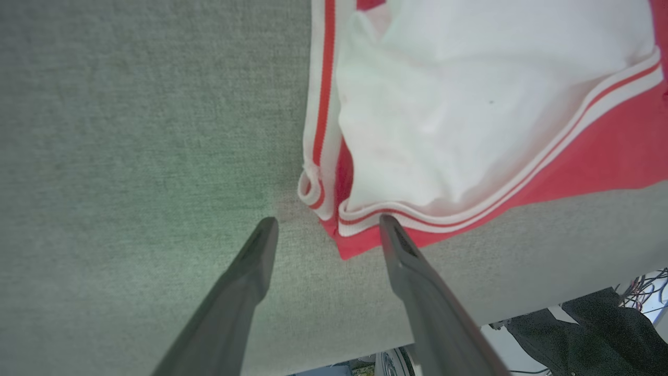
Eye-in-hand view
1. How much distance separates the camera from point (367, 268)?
Roughly 153 mm.
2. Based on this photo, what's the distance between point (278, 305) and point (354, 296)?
Roughly 47 mm.
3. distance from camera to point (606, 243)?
Roughly 197 mm.
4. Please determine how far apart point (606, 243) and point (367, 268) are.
Roughly 207 mm.
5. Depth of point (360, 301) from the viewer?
Roughly 166 mm.
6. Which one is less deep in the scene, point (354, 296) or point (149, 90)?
Point (149, 90).
